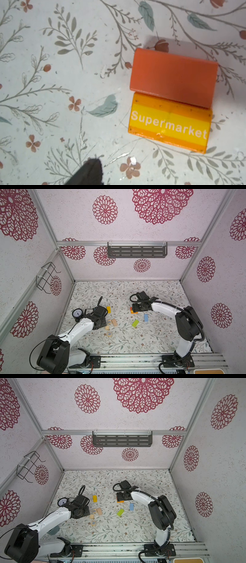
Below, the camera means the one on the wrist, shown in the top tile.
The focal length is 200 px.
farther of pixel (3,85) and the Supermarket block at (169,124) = pixel (3,85)
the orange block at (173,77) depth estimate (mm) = 134
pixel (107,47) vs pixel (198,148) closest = pixel (198,148)
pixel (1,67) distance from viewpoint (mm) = 219
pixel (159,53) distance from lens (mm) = 136
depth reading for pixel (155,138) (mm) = 147
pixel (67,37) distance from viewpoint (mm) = 184
